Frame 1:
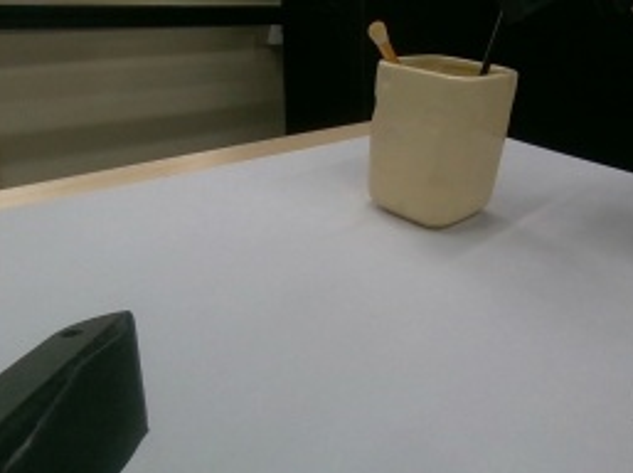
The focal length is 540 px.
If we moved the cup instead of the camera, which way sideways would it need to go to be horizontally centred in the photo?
left
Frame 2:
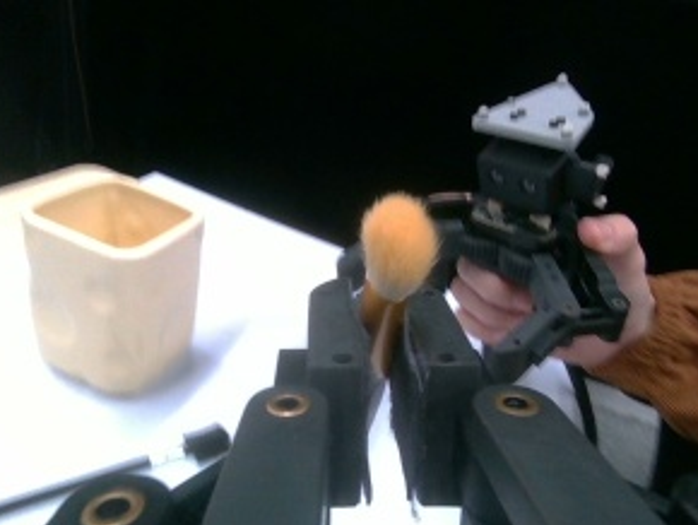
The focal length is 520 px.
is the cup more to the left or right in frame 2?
left
